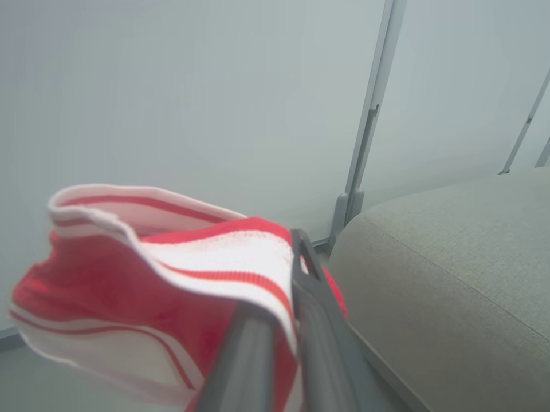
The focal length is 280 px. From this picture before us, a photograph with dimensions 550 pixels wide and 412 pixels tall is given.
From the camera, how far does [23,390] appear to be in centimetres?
52.5

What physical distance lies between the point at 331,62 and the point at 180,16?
34.2 cm

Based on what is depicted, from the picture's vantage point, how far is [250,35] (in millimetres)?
544

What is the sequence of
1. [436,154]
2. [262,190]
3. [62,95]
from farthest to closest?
[436,154], [262,190], [62,95]

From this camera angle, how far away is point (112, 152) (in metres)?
0.516

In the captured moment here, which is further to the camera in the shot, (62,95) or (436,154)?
(436,154)

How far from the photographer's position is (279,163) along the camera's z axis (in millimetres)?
713

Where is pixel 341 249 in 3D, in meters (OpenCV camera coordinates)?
(0.143, 0.093, 0.583)

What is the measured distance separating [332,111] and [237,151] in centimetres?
27.6

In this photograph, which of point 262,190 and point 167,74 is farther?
point 262,190

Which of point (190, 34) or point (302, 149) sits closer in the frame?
point (190, 34)

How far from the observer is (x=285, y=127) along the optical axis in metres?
0.673

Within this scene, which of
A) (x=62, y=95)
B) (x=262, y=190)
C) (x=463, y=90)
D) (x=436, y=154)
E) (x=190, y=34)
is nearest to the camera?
(x=62, y=95)

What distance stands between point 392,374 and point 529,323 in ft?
0.841

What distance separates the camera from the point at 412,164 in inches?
39.44

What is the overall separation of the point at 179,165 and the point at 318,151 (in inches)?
14.36

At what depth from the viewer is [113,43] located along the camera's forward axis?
0.449m

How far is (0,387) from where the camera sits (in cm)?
52.7

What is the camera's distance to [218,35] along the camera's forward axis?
0.519 m

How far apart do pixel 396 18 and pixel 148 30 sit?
0.585m

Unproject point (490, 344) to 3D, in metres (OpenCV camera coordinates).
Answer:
(0.284, 0.183, 0.335)

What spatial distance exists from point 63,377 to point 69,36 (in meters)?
0.626

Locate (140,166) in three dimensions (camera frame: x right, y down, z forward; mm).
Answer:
(-256, -76, 551)
